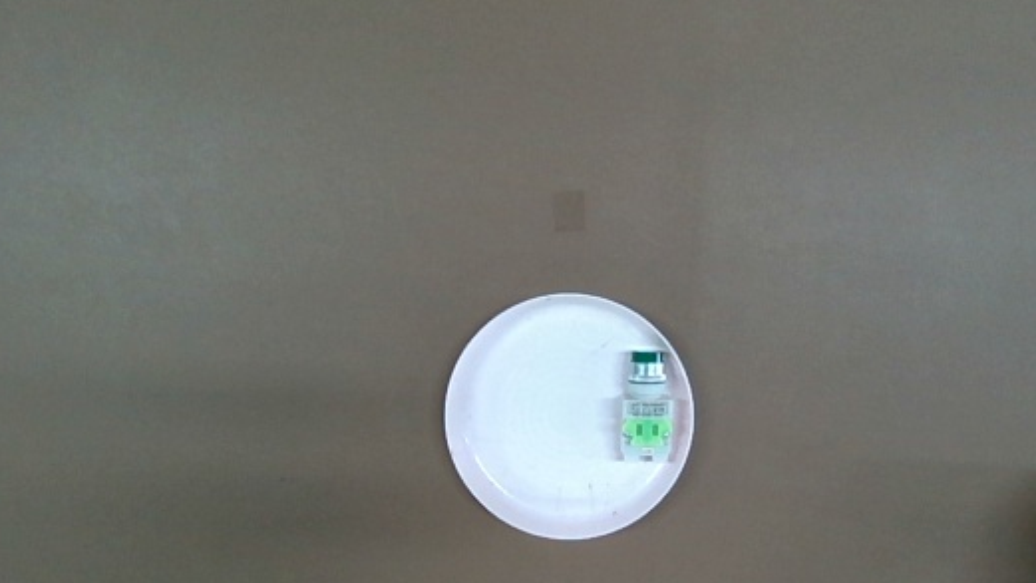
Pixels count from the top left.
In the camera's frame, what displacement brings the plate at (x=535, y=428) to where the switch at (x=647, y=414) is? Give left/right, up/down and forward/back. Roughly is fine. Right by 82mm, up by 12mm and back by 28mm
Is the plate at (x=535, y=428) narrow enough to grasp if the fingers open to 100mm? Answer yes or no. No
